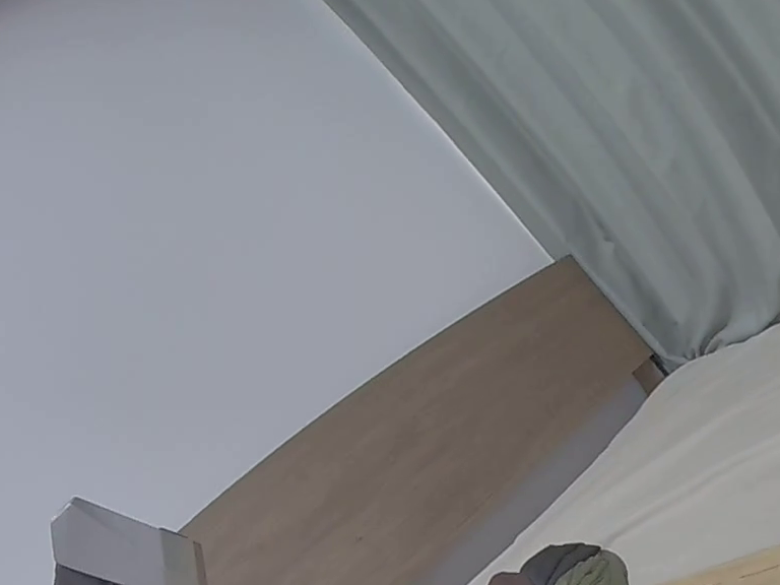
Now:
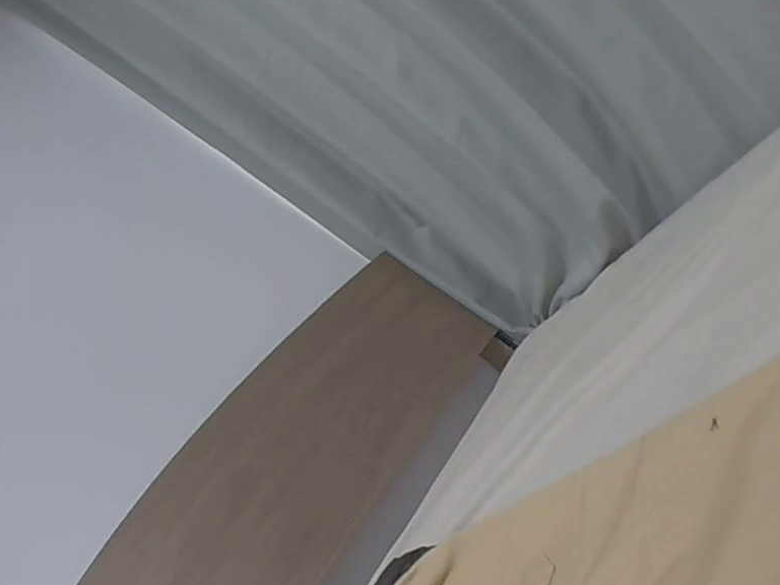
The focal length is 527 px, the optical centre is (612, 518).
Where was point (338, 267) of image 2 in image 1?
[524, 257]
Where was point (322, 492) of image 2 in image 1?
[472, 460]
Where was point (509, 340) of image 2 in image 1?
[662, 366]
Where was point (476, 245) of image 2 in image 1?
[656, 273]
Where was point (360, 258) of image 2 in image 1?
[545, 255]
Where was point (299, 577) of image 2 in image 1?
[435, 530]
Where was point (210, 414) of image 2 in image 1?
[389, 365]
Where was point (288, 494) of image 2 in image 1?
[443, 454]
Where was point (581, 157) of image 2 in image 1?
[774, 224]
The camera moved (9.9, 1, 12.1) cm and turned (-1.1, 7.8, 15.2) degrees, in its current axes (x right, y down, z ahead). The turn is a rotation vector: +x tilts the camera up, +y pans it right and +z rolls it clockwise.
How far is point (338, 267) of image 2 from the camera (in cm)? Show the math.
In image 1: (524, 257)
Lens distortion: too large to triangulate
Depth ≈ 126.0 cm
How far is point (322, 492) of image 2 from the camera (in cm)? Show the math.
In image 1: (472, 460)
Lens distortion: too large to triangulate
Depth ≈ 102.0 cm
